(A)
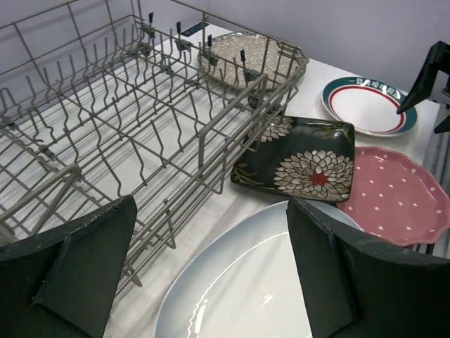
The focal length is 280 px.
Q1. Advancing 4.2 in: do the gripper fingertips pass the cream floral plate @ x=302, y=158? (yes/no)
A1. No.

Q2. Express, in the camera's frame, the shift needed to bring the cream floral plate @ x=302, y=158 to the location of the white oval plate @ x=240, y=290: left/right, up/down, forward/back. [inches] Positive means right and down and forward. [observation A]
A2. -4.8, 7.1, -5.1

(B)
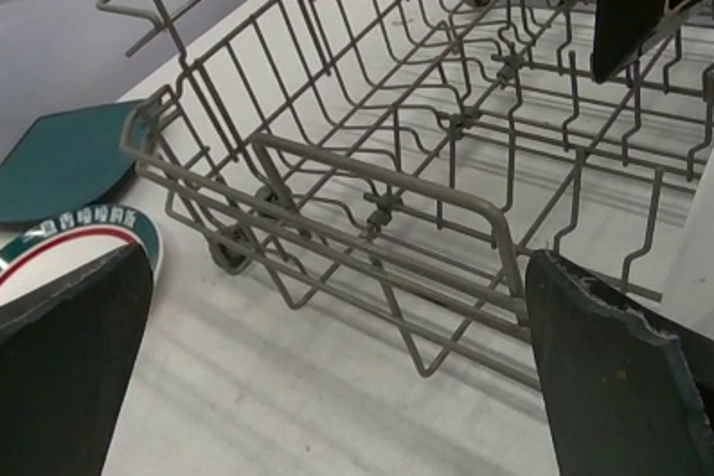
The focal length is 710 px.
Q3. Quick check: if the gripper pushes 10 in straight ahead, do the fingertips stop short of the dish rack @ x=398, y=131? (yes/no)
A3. Yes.

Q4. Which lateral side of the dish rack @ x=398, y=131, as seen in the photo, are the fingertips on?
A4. left

